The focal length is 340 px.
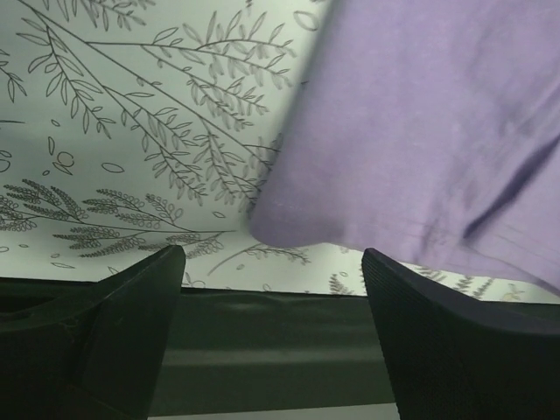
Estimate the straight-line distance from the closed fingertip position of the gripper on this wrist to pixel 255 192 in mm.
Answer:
28

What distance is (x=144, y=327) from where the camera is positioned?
110 mm

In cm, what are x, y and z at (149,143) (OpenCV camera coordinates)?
(-4.7, -2.7, 13.1)

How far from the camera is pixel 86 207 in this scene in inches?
5.53

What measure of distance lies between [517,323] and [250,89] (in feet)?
0.347

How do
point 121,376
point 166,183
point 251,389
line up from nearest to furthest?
point 121,376
point 166,183
point 251,389

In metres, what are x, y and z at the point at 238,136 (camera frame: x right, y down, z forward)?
(-0.014, -0.030, 0.135)

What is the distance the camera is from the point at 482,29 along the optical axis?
0.128 m

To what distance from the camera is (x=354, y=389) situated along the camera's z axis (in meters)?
0.264

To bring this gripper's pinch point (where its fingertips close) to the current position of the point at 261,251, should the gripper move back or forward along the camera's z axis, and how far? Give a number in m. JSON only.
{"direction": "forward", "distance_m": 0.021}

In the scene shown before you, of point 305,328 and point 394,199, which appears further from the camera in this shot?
point 305,328

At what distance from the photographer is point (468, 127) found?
151 millimetres

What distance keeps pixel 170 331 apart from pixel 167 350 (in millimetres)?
18

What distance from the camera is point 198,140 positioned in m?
0.133

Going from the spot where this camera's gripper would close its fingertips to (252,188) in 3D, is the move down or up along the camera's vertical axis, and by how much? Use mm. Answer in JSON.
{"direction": "up", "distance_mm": 29}

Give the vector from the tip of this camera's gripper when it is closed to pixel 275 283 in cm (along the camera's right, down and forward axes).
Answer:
(0.2, 1.9, 3.5)

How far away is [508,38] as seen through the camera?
132 mm

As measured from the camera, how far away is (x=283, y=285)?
0.610ft

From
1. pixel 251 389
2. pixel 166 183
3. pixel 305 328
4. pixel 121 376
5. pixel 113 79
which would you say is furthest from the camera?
pixel 251 389

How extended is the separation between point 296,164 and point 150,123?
6.0 centimetres

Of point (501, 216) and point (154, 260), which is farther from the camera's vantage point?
point (501, 216)

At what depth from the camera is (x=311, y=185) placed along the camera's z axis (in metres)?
0.153

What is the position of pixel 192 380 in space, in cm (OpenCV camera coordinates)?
(-5.2, 10.8, 22.1)

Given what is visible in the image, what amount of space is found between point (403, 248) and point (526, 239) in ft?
0.262

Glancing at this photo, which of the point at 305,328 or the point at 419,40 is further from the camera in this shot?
the point at 305,328

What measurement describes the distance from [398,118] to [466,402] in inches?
4.22
